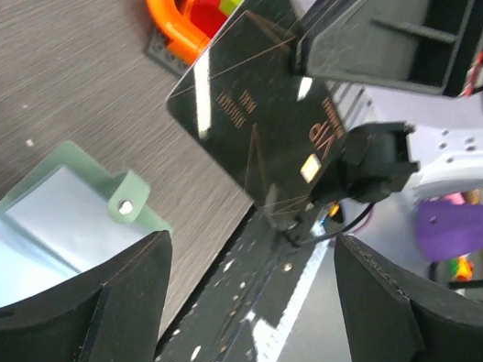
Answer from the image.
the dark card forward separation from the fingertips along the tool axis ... 1 in.
